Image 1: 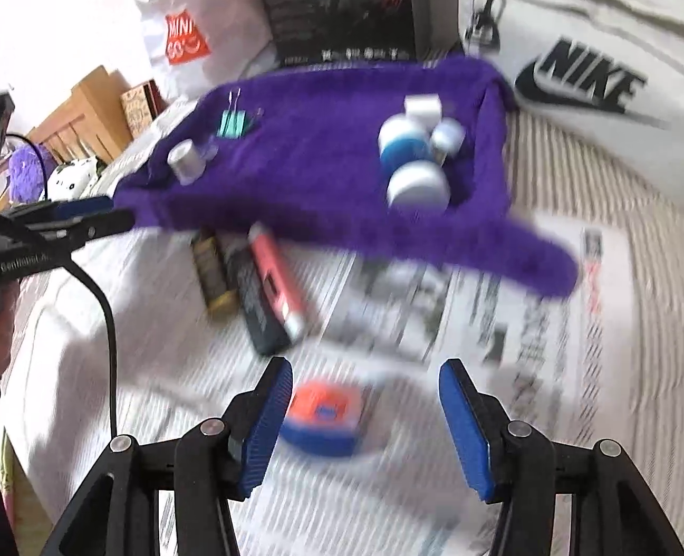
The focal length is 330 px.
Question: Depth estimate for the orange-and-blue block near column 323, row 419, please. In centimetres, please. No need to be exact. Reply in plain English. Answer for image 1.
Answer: 13 cm from the camera.

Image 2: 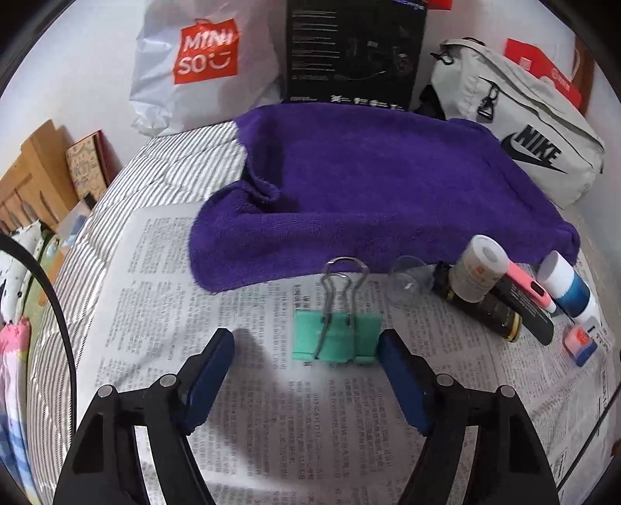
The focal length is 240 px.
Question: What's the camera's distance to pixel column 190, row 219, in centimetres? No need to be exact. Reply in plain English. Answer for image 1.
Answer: The depth is 24 cm.

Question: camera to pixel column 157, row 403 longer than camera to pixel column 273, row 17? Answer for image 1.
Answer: No

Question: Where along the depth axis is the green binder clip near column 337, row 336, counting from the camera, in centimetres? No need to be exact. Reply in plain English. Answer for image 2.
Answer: Roughly 11 cm from the viewpoint.

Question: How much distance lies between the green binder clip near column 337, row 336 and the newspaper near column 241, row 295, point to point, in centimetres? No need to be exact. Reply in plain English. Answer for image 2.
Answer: Best guess: 6 cm.

